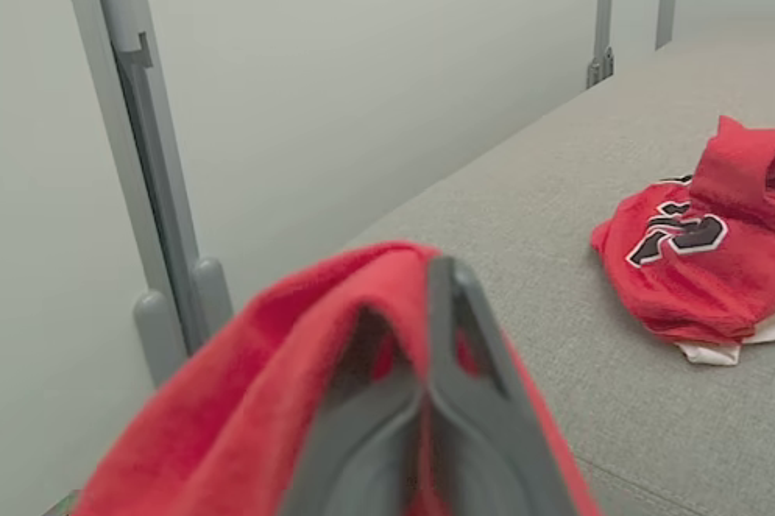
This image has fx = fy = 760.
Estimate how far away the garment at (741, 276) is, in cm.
47.4
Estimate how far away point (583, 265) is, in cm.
57.2
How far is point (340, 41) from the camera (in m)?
0.96
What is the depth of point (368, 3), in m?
0.99
